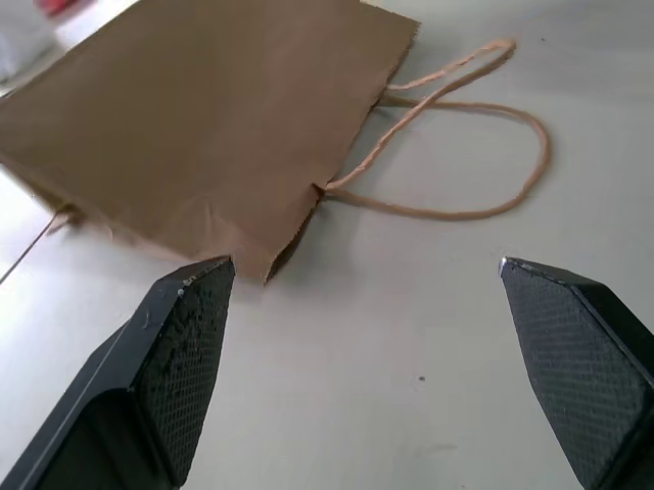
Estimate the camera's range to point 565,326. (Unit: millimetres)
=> 74 mm.
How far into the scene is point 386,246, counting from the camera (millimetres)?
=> 183 mm.
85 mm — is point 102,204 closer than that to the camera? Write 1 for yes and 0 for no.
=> 0
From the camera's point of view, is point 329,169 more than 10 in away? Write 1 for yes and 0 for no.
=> 0
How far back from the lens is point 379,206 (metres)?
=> 0.20 m.
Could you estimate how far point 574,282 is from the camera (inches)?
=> 3 in.
